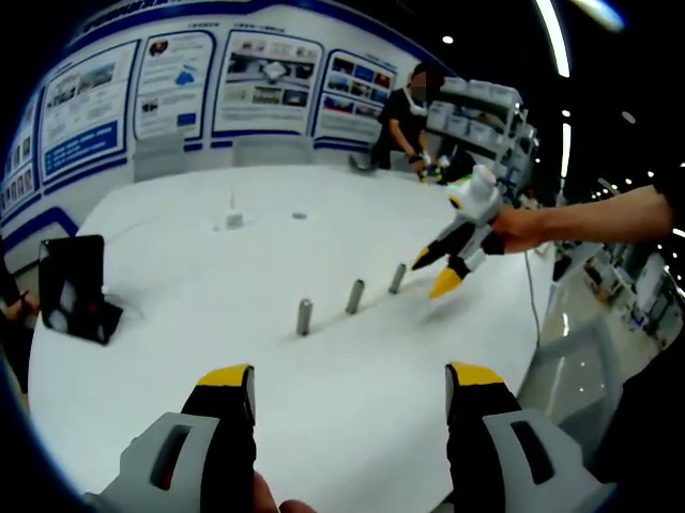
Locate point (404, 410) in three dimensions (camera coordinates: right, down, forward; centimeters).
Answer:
(6.6, 16.9, 21.2)

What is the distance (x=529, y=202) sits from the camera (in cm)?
395.2

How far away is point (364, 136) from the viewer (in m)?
2.40

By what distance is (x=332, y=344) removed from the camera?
27.6cm

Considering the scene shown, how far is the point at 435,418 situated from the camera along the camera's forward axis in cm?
20.5

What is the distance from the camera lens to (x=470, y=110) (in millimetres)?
2669

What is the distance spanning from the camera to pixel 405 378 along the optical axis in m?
0.25

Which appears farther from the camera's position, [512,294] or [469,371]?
[512,294]

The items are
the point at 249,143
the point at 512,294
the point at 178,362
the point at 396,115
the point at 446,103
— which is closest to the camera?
the point at 178,362

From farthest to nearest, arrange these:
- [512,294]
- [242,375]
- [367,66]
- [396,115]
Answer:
[367,66] > [396,115] > [512,294] > [242,375]

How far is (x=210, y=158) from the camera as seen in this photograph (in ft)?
5.28

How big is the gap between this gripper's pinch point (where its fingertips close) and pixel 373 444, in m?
0.14

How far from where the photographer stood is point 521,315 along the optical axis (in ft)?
1.29

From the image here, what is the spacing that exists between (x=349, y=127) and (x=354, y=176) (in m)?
1.60

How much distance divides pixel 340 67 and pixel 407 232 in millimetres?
2183

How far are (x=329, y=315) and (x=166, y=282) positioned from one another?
0.27 m

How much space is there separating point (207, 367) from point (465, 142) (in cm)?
289.2

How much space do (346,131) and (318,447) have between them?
2.63 meters

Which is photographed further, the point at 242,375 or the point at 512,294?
the point at 512,294

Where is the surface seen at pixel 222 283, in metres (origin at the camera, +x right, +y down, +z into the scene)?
(-0.194, 0.034, 0.317)

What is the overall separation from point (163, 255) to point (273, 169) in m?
0.71

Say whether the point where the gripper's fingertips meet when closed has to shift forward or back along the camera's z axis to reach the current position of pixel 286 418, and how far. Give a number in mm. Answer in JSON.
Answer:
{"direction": "forward", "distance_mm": 69}

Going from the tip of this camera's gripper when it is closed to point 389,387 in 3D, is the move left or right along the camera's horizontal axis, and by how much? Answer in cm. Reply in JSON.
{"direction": "right", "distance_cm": 4.7}

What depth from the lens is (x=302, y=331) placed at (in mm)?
274

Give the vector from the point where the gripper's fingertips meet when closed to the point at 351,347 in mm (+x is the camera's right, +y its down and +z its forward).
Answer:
(3, 52, 162)

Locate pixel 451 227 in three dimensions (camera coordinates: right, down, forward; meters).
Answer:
(0.173, -0.058, 0.345)

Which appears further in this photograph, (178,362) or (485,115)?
(485,115)
